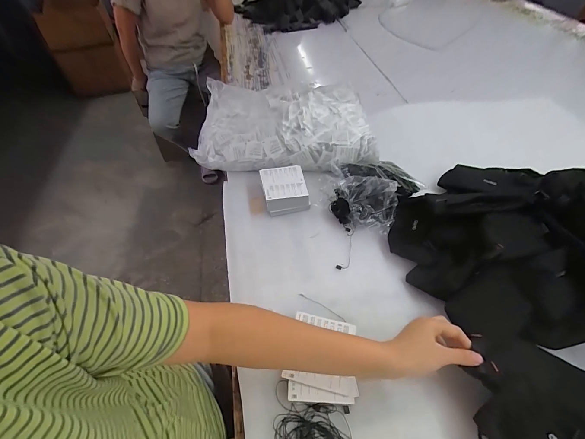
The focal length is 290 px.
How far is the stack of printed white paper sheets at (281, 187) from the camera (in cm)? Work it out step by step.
Edges: (280, 167), (289, 213)
Physical span ≈ 10.4 cm
Span in pixels = √((289 - 280)² + (213 - 167)²) = 47 px
Depth = focal length · physical span / span in pixels = 290 · 10.4 / 47 = 64.2 cm
